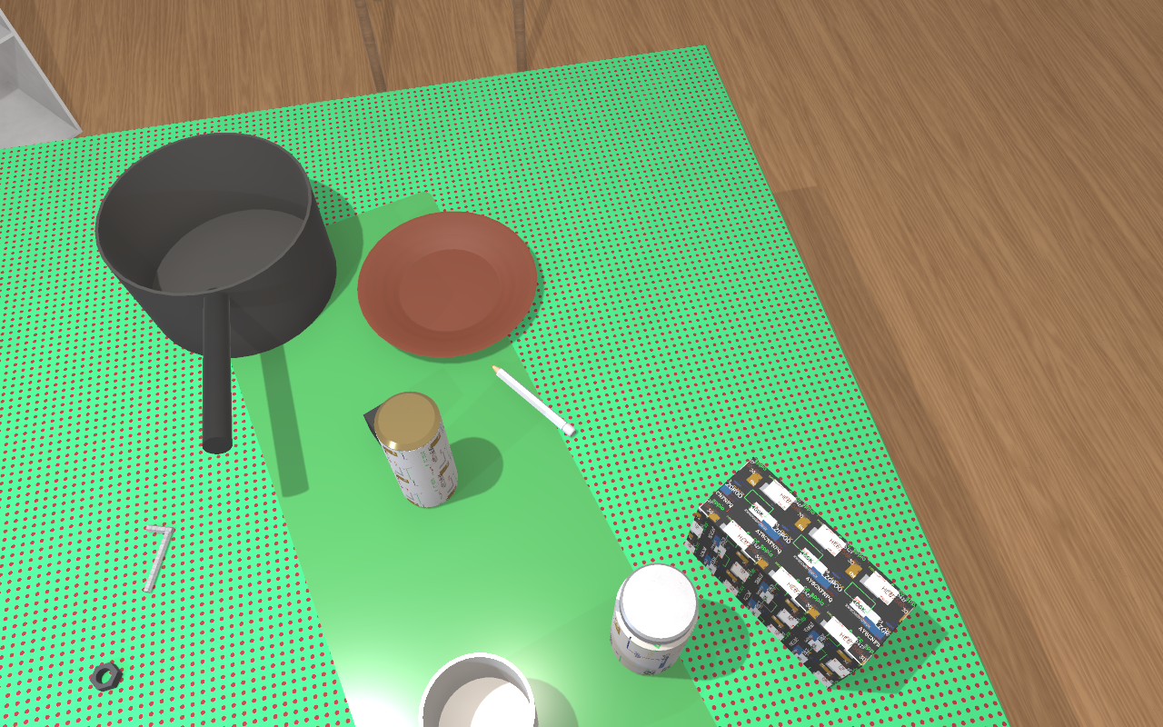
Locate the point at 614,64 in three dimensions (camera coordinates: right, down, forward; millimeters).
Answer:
(42, -381, 1083)

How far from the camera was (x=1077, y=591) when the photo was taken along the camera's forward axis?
5.329 ft

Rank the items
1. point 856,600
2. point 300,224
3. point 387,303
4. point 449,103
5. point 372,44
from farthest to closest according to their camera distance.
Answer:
1. point 372,44
2. point 449,103
3. point 300,224
4. point 387,303
5. point 856,600

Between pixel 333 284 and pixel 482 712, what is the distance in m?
0.461

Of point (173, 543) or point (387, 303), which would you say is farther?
point (387, 303)

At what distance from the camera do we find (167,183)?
87.5cm

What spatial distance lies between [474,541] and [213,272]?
0.416 m

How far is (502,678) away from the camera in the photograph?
697 mm

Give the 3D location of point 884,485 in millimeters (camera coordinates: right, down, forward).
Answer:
(285, 115, 799)

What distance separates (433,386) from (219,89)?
1.810 metres

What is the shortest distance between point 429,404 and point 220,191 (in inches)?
16.42

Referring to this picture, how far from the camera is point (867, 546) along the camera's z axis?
0.769m

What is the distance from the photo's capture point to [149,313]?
0.816m

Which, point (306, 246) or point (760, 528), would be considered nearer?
point (760, 528)

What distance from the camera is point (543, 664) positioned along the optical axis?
71.4cm

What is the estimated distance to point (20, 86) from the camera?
2.224 m

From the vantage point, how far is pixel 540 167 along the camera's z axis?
0.993 meters
